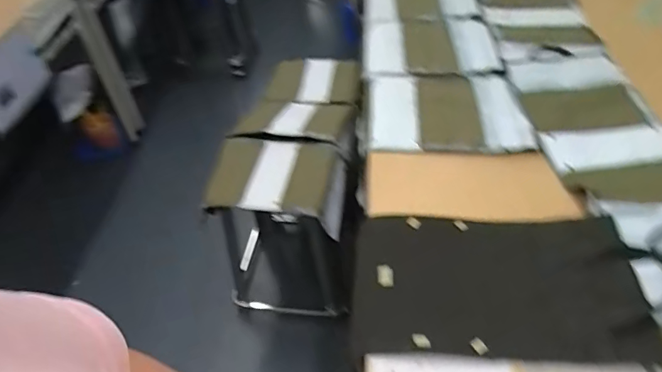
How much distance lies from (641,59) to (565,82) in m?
0.312

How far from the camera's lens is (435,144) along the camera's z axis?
0.889 m

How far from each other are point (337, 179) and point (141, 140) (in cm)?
137.5

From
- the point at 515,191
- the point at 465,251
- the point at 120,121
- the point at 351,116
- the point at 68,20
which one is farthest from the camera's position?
the point at 120,121

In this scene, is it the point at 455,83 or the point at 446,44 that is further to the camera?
the point at 446,44

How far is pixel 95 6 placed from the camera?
6.527ft

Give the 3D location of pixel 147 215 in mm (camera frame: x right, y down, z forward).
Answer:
(-746, 121, 1952)

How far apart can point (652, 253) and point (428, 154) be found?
37.3 centimetres

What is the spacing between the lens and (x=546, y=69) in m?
1.016

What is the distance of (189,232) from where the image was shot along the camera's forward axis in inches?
73.96

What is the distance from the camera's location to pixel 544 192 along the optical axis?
79.2 cm

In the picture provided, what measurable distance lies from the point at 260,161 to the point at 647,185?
0.813 m

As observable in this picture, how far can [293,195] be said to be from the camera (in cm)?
116.6

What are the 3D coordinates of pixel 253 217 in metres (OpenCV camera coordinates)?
(-0.288, 0.118, 1.782)

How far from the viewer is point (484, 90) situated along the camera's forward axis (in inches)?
38.76

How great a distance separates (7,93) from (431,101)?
1281 millimetres

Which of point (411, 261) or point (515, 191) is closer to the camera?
point (411, 261)

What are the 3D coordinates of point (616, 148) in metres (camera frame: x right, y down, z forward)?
(0.509, -0.067, 0.858)

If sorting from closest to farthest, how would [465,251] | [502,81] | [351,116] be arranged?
[465,251]
[502,81]
[351,116]

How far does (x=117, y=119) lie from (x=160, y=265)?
2.224ft

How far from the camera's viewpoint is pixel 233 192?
1.166 metres

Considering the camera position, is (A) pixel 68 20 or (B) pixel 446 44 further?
(A) pixel 68 20

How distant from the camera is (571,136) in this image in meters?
0.875
